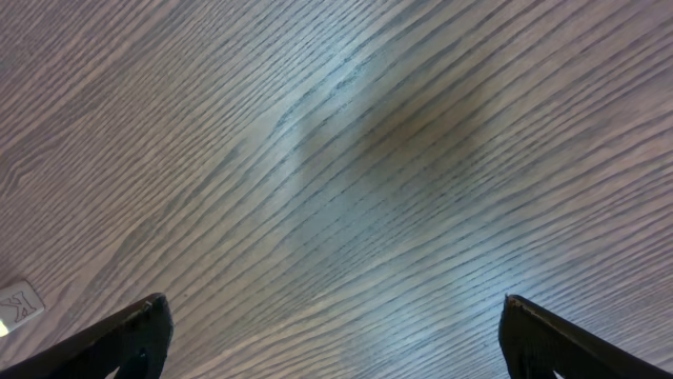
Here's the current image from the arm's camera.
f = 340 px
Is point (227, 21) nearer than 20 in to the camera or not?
Yes
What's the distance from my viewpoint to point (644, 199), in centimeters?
20.5 cm or so.
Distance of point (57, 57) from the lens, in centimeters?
The camera is 22.6 cm from point (57, 57).
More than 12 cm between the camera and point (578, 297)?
Yes
